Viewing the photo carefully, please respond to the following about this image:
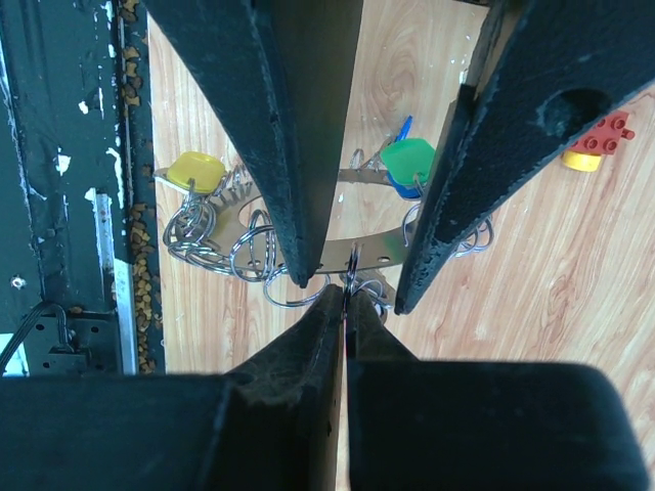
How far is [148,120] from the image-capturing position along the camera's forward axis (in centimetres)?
31.7

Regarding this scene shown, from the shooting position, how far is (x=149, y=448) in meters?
0.03

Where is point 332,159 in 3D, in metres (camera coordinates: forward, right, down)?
(0.104, 0.001, -0.020)

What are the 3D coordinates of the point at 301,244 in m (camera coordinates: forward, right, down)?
(0.102, -0.006, 0.000)

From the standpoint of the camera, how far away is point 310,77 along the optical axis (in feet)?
0.24

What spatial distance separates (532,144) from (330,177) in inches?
2.23

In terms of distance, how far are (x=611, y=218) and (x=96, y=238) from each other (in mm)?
431

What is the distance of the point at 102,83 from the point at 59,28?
0.04m

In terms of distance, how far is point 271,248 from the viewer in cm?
15.2

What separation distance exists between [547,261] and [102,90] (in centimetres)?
37.9

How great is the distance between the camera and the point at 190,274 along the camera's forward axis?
0.37 m

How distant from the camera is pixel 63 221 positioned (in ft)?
1.12

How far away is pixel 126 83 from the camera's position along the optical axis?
306 millimetres

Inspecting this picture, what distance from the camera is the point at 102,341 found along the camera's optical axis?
0.39 metres

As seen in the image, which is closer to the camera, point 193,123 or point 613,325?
point 193,123

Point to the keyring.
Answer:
(369, 249)

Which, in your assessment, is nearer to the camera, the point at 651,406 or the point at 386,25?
the point at 386,25

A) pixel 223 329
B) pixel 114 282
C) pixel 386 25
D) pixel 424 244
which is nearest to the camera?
pixel 424 244
